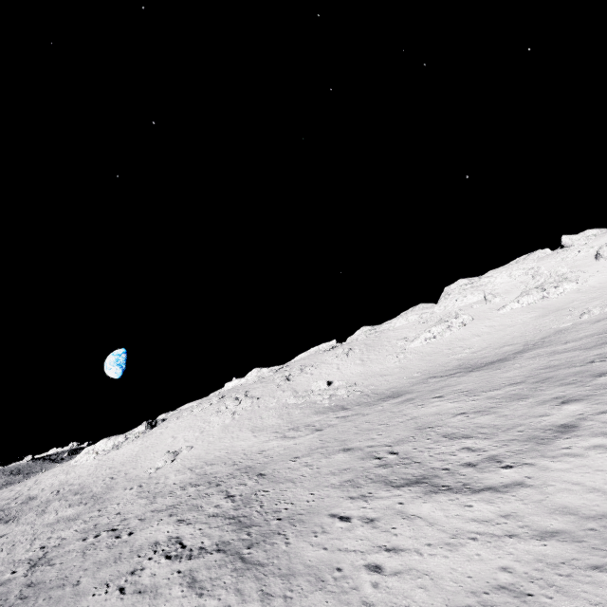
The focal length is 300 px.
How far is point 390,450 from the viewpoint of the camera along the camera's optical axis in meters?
19.2

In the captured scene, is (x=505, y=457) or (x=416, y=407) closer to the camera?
(x=505, y=457)

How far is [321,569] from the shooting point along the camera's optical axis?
11242mm

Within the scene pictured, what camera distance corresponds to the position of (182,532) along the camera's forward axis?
55.9 ft

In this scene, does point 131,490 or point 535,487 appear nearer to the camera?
point 535,487

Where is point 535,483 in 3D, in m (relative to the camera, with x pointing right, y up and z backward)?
(9.31, -7.22, -12.19)

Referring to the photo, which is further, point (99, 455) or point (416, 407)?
point (99, 455)

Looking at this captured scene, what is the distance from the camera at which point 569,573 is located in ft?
27.1

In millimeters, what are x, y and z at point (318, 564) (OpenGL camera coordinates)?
(559, -9934, -11539)

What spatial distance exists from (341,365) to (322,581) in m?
42.0

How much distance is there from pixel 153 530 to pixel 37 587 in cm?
550

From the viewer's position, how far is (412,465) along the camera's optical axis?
54.8 feet

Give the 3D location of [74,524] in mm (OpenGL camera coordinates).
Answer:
(-19575, -18926, -25938)

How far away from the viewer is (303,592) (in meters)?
10.4

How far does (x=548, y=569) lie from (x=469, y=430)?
1031 centimetres

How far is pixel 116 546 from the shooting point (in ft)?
59.0

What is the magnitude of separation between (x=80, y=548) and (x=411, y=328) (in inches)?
2198

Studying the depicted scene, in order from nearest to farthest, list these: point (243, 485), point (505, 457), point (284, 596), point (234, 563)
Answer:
point (284, 596) → point (234, 563) → point (505, 457) → point (243, 485)

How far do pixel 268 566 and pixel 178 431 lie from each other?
3953 cm

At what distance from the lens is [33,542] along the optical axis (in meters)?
24.5

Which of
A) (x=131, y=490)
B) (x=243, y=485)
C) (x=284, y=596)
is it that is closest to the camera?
(x=284, y=596)

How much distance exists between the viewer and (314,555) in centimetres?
1211

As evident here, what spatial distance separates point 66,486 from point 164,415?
3373cm
